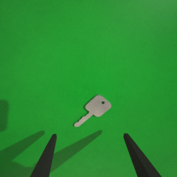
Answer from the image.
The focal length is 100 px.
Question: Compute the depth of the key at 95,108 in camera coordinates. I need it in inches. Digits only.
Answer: 4.9

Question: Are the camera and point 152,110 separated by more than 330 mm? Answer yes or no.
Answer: No.

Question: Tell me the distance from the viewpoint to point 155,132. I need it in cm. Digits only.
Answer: 15.4

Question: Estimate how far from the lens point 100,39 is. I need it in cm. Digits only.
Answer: 9.6

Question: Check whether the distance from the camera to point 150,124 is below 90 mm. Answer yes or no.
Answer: No.

